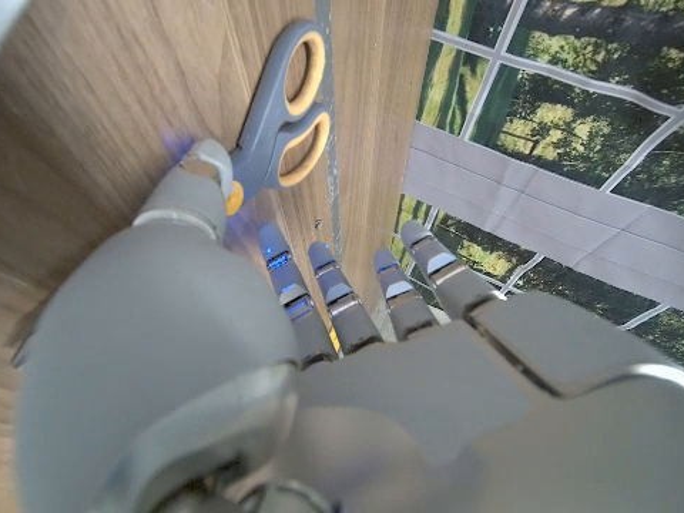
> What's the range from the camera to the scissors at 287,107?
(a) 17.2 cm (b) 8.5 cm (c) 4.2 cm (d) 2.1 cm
(a)
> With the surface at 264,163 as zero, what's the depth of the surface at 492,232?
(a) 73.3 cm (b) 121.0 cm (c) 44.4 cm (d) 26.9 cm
(c)
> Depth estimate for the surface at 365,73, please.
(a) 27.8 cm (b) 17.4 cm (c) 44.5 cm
(a)
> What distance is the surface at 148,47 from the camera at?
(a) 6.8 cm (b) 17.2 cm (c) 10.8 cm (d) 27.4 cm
(c)
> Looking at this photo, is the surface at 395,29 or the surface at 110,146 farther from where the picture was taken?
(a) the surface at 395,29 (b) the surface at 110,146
(a)
